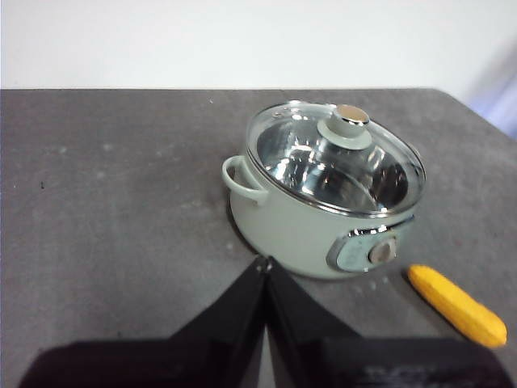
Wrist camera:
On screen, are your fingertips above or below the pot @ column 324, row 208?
below

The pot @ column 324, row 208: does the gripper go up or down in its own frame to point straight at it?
down

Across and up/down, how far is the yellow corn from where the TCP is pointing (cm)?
right by 24.6 cm / down by 22.2 cm

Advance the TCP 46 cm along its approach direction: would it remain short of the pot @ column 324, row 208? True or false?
false

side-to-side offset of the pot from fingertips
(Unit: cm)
right by 6.3 cm

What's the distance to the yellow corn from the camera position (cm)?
45.0 cm

